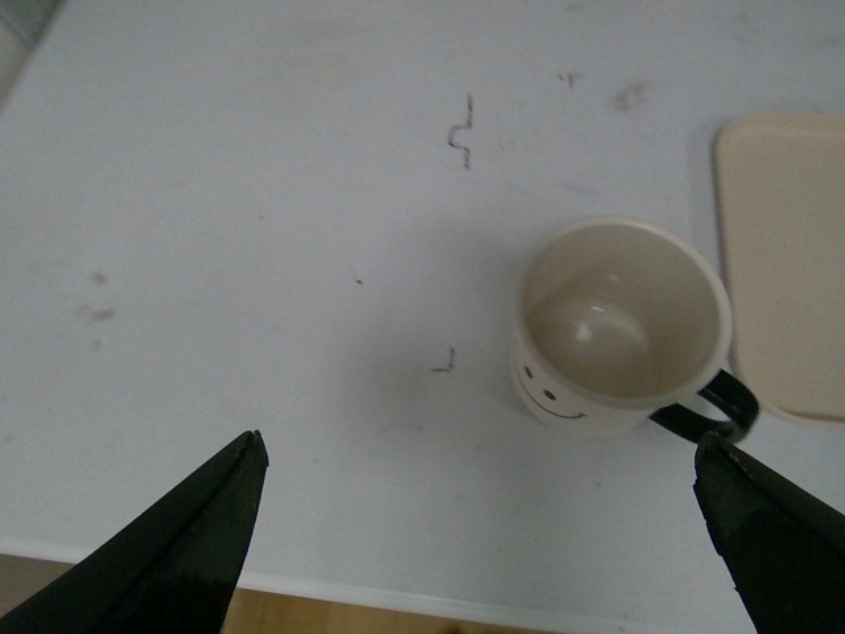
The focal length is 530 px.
Operator: Operator check: the mug left or right of TCP?
Robot: right
